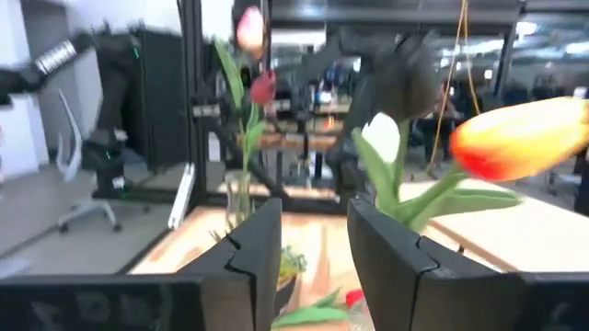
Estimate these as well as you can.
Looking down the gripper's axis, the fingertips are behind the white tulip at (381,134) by 0.16 meters.
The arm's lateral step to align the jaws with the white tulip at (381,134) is 0.07 meters to the right.
